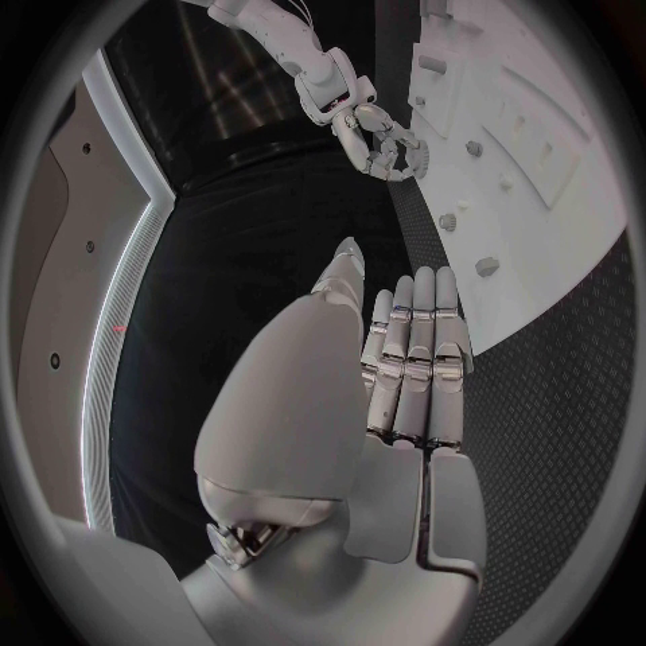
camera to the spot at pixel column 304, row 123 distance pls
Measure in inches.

40.4

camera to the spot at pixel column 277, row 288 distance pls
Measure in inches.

34.6

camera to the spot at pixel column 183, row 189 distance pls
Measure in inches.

46.7

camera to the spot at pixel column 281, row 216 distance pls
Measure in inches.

40.5

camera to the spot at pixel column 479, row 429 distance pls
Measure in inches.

7.4

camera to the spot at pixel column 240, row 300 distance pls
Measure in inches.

34.4

